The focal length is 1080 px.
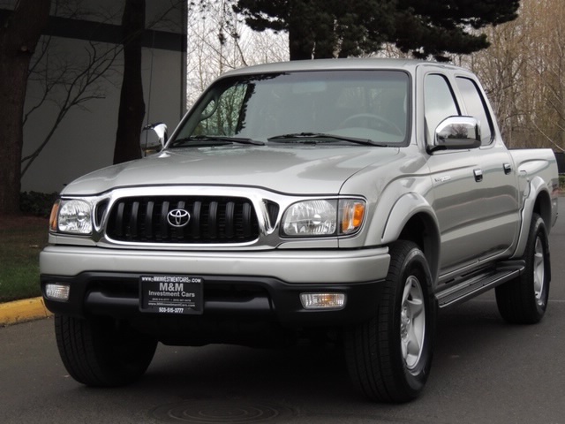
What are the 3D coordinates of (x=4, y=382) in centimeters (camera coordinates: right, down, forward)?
(-165, 102, 641)

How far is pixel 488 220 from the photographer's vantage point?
23.7 ft

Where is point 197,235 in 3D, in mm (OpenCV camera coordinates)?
(-421, 116, 5328)

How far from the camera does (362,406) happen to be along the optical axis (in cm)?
565

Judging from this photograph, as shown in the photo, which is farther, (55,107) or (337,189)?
(55,107)

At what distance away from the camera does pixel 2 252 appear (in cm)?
1205

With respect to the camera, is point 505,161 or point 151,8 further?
point 151,8

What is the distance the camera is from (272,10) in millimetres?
19828

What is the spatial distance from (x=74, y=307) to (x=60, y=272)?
7.9 inches

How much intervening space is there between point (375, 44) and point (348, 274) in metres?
15.0

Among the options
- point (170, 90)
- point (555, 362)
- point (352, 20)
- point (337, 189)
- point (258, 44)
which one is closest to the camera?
point (337, 189)

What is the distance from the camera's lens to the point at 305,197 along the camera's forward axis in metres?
5.25

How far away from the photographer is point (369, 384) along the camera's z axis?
5484 mm

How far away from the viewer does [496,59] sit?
1772 inches

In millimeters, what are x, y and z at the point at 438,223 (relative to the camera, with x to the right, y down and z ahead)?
(900, 64, 6223)

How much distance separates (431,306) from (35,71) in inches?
591

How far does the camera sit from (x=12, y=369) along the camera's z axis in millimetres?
6812

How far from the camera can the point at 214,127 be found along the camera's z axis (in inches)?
272

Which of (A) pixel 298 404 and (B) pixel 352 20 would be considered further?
(B) pixel 352 20

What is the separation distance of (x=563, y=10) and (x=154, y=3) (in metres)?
27.4

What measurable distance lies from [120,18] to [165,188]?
16283 millimetres

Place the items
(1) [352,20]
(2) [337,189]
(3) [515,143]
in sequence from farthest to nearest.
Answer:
(3) [515,143] → (1) [352,20] → (2) [337,189]

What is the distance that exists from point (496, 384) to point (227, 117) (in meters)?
2.41
